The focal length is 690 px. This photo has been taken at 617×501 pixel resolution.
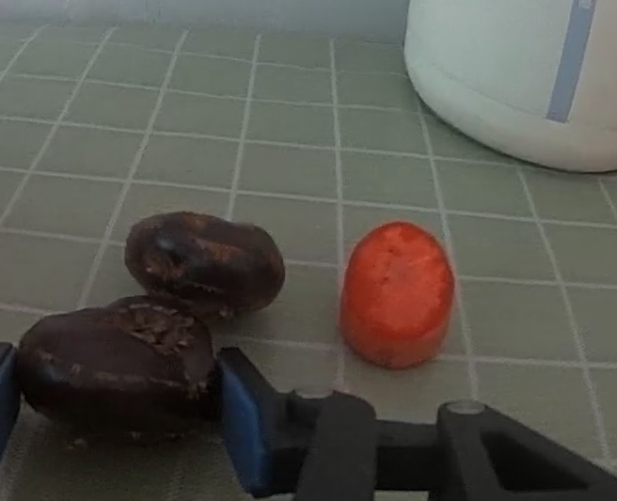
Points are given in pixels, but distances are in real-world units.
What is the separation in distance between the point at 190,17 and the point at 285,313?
23.3 centimetres

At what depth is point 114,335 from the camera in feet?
0.409

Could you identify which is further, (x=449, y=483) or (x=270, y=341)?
(x=270, y=341)

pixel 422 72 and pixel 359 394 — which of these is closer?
pixel 359 394

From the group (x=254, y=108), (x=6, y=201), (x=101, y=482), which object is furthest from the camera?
(x=254, y=108)

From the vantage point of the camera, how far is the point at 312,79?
30.4 cm

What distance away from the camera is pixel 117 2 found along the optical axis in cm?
36.3

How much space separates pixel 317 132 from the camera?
0.270 m

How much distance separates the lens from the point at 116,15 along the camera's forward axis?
0.367 m

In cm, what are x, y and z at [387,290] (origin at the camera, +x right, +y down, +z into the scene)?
(2.0, 1.0, 17.6)

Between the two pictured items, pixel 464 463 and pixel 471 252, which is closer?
pixel 464 463

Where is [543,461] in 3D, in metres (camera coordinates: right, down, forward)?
(0.031, 0.027, 0.084)

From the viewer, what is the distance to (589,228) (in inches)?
9.44

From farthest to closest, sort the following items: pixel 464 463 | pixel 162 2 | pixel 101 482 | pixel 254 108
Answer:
pixel 162 2
pixel 254 108
pixel 101 482
pixel 464 463

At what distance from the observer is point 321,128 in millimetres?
272

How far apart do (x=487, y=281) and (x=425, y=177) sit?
2.19 inches

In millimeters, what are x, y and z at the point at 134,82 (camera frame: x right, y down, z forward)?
(-73, -72, 286)

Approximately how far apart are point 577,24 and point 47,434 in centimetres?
21.0

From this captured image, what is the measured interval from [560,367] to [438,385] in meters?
0.039

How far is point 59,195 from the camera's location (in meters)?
0.223

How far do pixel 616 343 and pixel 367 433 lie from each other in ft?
0.457

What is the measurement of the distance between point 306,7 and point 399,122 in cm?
11.8

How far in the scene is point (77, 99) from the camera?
10.66 inches
